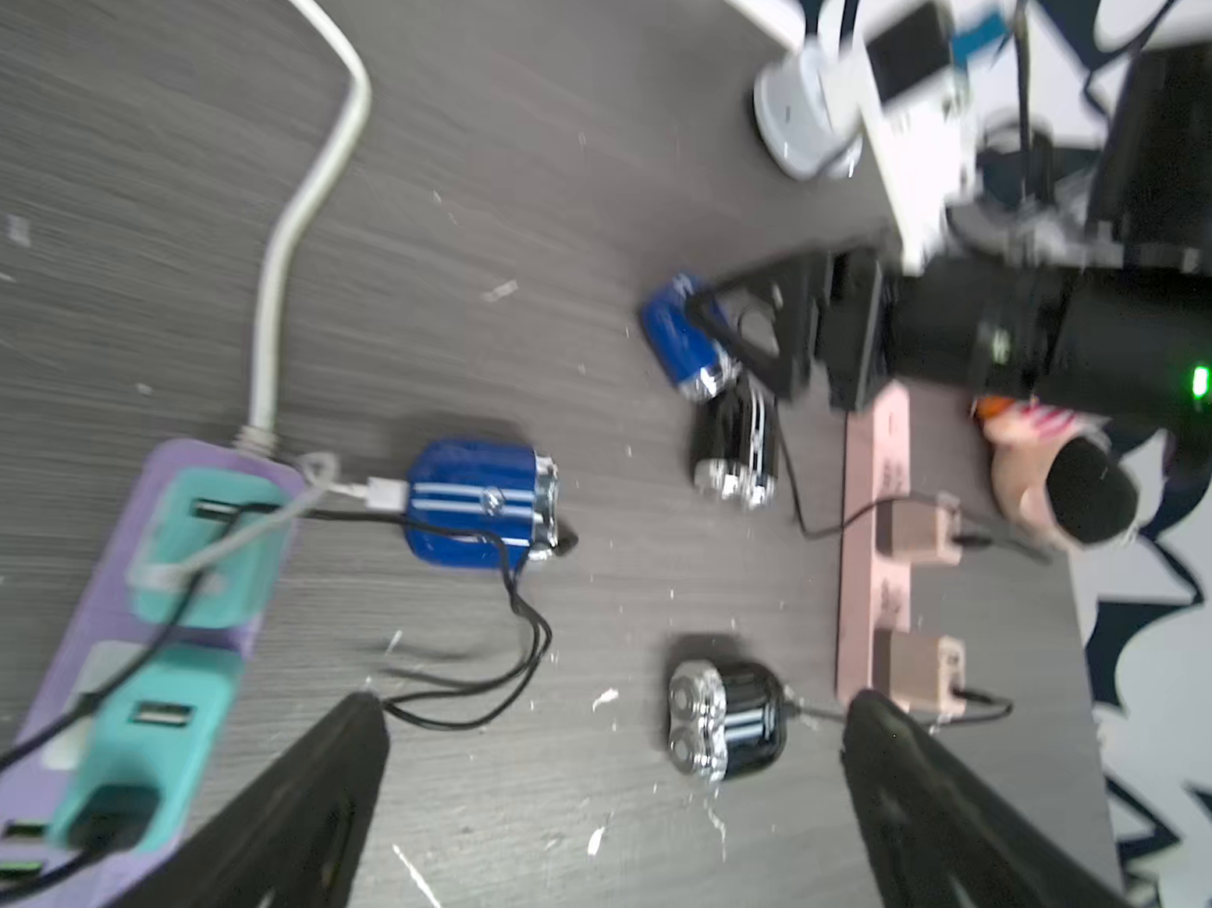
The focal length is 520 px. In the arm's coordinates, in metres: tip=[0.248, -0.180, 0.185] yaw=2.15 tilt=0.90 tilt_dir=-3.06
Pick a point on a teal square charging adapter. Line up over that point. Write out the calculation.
Teal square charging adapter: pixel (156, 728)
Where the gripper would land: (409, 646)
Error right in the picture: about -0.080 m
Error up in the picture: about -0.015 m
Picture right, in the arm's axes = (cos(yaw), sin(yaw)) = (cos(2.15), sin(2.15)) = (-0.547, 0.837)
Picture up, in the arm's axes = (-sin(yaw), cos(yaw)) = (-0.837, -0.547)
Move = error right * picture right + error up * picture up = -0.080 * (-0.547, 0.837) + (-0.015) * (-0.837, -0.547) = (0.056, -0.059) m
Goal = tip + move = (0.248, -0.180) + (0.056, -0.059) = (0.304, -0.239) m
Distance to move = sqrt(0.056^2 + (-0.059)^2) = 0.081 m
Lined up already (within 0.02 m)? 0.081 >= 0.02, so no
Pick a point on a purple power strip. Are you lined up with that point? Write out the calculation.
Purple power strip: pixel (26, 796)
Where the gripper would land: (409, 646)
Error right in the picture: about -0.108 m
Error up in the picture: about -0.031 m
Picture right, in the arm's axes = (cos(yaw), sin(yaw)) = (cos(2.15), sin(2.15)) = (-0.547, 0.837)
Picture up, in the arm's axes = (-sin(yaw), cos(yaw)) = (-0.837, -0.547)
Move = error right * picture right + error up * picture up = -0.108 * (-0.547, 0.837) + (-0.031) * (-0.837, -0.547) = (0.085, -0.073) m
Goal = tip + move = (0.248, -0.180) + (0.085, -0.073) = (0.333, -0.253) m
Distance to move = sqrt(0.085^2 + (-0.073)^2) = 0.112 m
Lined up (within 0.02 m)? 0.112 >= 0.02, so no
